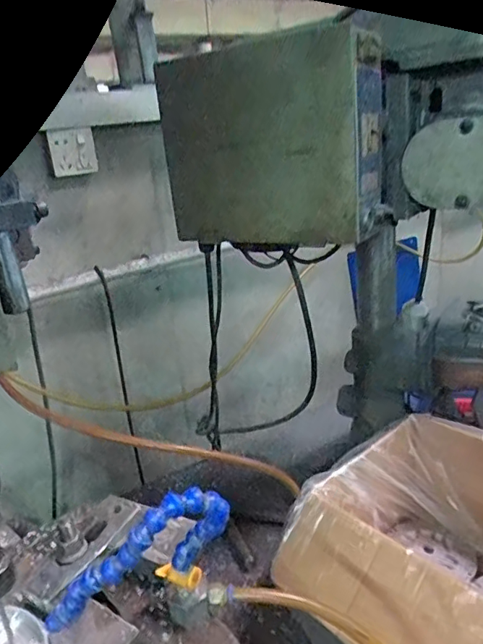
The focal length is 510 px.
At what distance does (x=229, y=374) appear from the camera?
1.402m

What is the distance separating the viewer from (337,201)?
658mm

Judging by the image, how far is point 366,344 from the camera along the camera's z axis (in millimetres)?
992

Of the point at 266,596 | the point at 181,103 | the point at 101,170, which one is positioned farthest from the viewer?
the point at 101,170

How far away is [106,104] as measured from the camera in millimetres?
956

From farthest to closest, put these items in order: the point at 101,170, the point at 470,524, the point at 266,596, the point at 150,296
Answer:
1. the point at 150,296
2. the point at 101,170
3. the point at 470,524
4. the point at 266,596

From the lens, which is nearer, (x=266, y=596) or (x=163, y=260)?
(x=266, y=596)

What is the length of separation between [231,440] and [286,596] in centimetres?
75.5

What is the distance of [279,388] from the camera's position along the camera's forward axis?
149.2 cm

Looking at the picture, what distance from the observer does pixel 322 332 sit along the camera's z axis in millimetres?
1502

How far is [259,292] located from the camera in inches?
52.48

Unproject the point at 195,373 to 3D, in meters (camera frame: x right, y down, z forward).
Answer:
(-0.115, 0.129, 1.268)

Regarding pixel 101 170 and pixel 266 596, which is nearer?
pixel 266 596

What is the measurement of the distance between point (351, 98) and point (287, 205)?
0.165 meters

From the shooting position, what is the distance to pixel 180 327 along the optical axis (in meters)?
1.224

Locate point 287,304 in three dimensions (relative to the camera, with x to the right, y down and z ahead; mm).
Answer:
(125, -48, 1387)

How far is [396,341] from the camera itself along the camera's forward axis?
0.944 metres

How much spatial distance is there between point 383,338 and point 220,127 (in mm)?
486

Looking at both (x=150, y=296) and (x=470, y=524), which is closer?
(x=470, y=524)

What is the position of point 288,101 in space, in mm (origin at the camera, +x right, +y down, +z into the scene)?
(57, -270, 623)

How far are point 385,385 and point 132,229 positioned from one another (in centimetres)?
64.1

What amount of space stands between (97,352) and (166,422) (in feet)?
0.842
